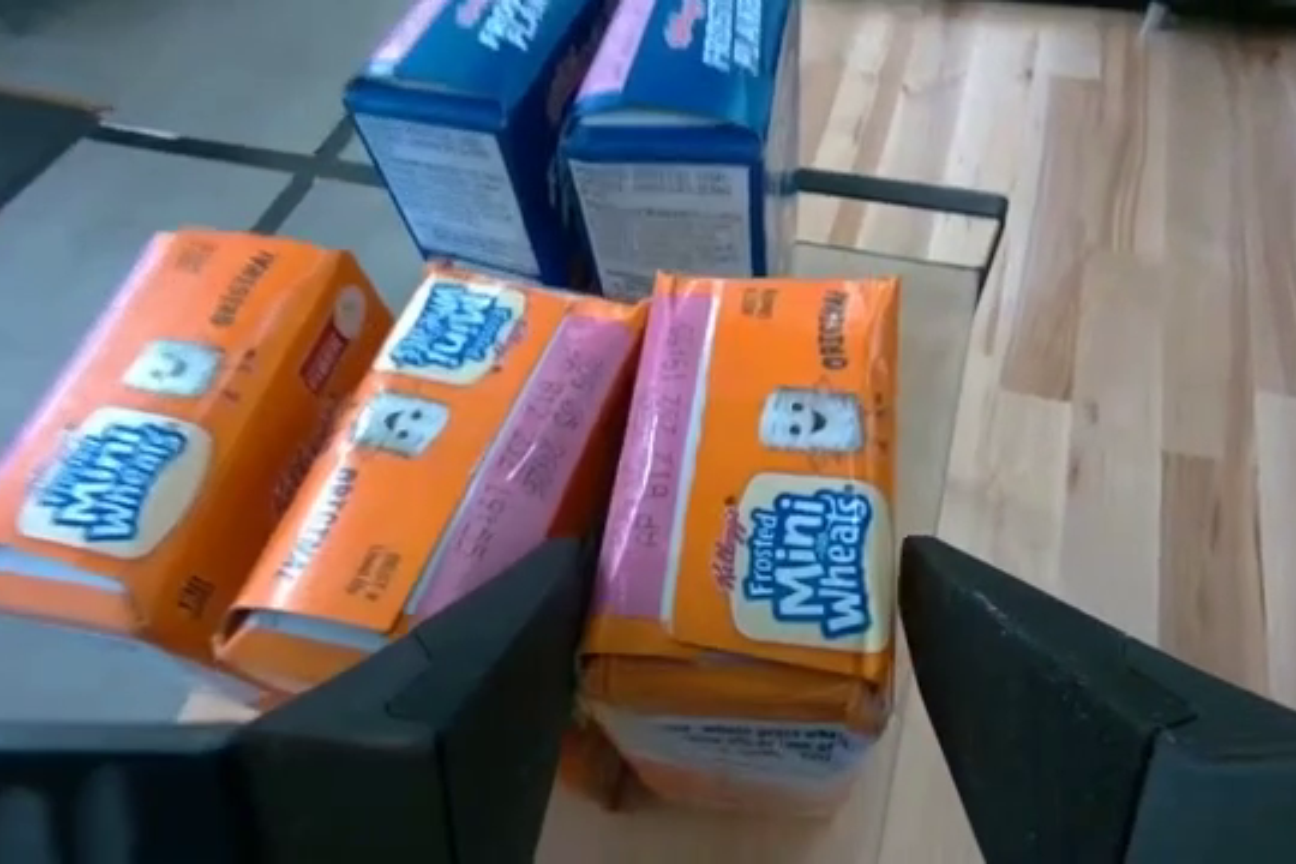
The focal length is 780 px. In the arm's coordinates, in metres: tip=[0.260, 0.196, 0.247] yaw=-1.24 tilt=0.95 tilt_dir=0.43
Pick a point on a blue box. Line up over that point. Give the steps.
Blue box: at (685, 116)
Where the gripper would land: (753, 574)
Error right in the image ≈ -0.007 m
Error up in the image ≈ 0.088 m
Image right, in the arm's axes = (cos(yaw), sin(yaw)) = (cos(-1.24), sin(-1.24)) = (0.325, -0.946)
Image up, in the arm's axes = (-sin(yaw), cos(yaw)) = (0.946, 0.325)
Move = error right × image right + error up × image up = -0.007 × (0.325, -0.946) + 0.088 × (0.946, 0.325) = (0.081, 0.035) m
New position = tip + move = (0.260, 0.196) + (0.081, 0.035) = (0.341, 0.231) m
Distance to move = √(0.081² + 0.035²) = 0.088 m
Already lined up (within 0.02 m)? 0.088 ≥ 0.02, so no
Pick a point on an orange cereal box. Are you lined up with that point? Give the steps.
Orange cereal box: at (109, 529)
Where the gripper would land: (753, 574)
Error right in the image ≈ -0.089 m
Error up in the image ≈ 0.005 m
Image right, in the arm's axes = (cos(yaw), sin(yaw)) = (cos(-1.24), sin(-1.24)) = (0.325, -0.946)
Image up, in the arm's axes = (-sin(yaw), cos(yaw)) = (0.946, 0.325)
Move = error right × image right + error up × image up = -0.089 × (0.325, -0.946) + 0.005 × (0.946, 0.325) = (-0.024, 0.086) m
New position = tip + move = (0.260, 0.196) + (-0.024, 0.086) = (0.236, 0.282) m
Distance to move = √((-0.024)² + 0.086²) = 0.089 m
Lined up (within 0.02 m)? 0.089 ≥ 0.02, so no
